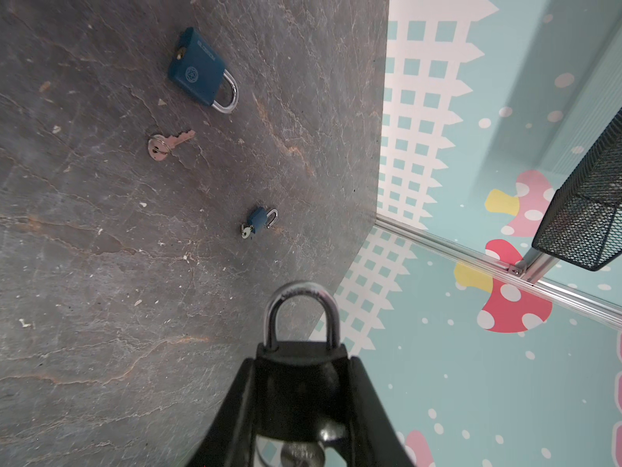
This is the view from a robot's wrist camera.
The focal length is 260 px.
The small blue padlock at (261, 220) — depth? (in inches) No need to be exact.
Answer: 13in
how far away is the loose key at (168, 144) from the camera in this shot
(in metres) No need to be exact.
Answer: 0.20m
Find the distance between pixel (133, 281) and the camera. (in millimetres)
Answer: 222mm
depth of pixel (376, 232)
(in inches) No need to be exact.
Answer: 36in
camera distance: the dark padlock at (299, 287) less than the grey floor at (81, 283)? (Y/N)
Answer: Y
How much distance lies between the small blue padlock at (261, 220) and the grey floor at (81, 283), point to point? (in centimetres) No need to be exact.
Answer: 19cm
